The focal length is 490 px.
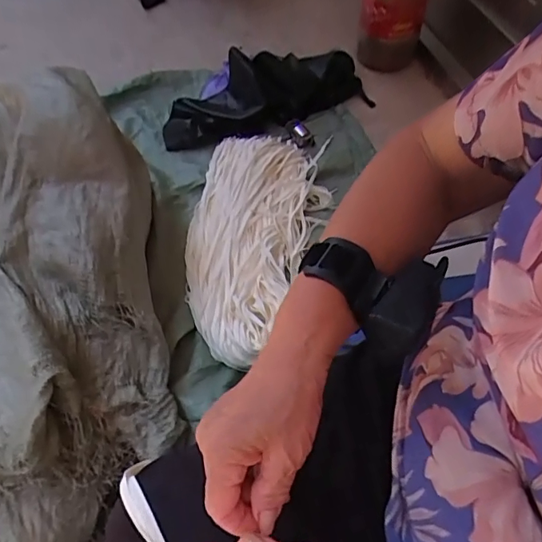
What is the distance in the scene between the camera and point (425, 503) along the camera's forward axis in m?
0.34

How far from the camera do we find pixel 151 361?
73.0 cm

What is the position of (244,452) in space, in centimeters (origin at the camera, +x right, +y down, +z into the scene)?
(-1.5, 10.2, 27.5)

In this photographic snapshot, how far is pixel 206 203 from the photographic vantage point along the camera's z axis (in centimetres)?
101.2

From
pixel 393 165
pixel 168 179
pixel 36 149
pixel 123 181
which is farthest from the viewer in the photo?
pixel 168 179

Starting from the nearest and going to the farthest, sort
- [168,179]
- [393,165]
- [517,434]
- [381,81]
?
[517,434] < [393,165] < [168,179] < [381,81]

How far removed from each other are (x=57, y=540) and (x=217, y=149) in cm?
79.5

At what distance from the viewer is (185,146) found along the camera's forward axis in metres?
1.16

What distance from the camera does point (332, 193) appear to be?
103.5 cm

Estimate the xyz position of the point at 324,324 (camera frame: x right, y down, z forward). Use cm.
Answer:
(3.3, 3.3, 30.2)

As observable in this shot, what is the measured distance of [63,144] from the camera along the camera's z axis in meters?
0.70

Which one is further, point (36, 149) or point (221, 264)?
point (221, 264)

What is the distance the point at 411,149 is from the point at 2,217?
0.58 meters

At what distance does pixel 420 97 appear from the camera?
1.25 metres

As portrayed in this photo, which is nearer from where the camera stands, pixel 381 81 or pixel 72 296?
pixel 72 296

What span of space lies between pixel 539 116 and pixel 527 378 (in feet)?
0.48

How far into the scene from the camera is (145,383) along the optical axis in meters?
0.73

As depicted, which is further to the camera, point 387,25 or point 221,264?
point 387,25

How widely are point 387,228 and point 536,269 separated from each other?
0.402ft

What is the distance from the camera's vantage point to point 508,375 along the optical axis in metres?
0.25

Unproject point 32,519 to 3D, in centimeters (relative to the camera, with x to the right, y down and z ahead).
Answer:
(-28.8, 30.0, 59.3)

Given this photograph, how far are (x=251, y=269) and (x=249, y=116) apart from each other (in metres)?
0.42

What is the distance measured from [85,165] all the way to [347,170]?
0.55 meters
